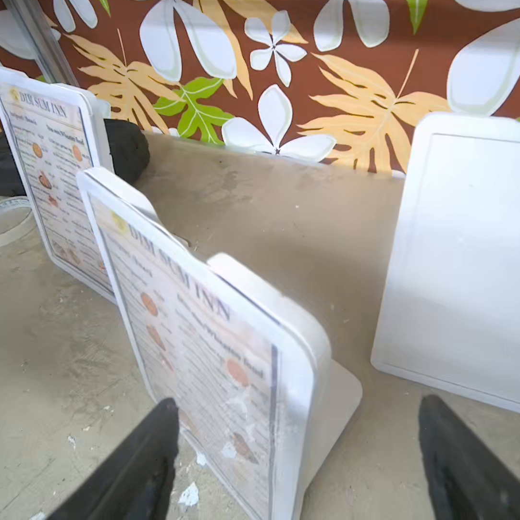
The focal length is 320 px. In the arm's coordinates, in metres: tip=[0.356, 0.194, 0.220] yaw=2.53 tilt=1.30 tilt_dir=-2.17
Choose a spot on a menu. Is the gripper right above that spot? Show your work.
Menu: at (44, 120)
Where the gripper would land: (307, 475)
Gap right in the image ~ -0.239 m
Gap up in the image ~ 0.249 m
Image right, in the arm's axes = (cos(yaw), sin(yaw)) = (cos(2.53), sin(2.53)) = (-0.819, 0.574)
Image up, in the arm's axes = (-sin(yaw), cos(yaw)) = (-0.574, -0.819)
Move = gap right * image right + gap up * image up = -0.239 * (-0.819, 0.574) + 0.249 * (-0.574, -0.819) = (0.053, -0.341) m
Target = tip + move = (0.356, 0.194) + (0.053, -0.341) = (0.409, -0.147) m
Distance to move = sqrt(0.053**2 + (-0.341)**2) = 0.345 m
Lined up (within 0.02 m)? 0.345 >= 0.02, so no
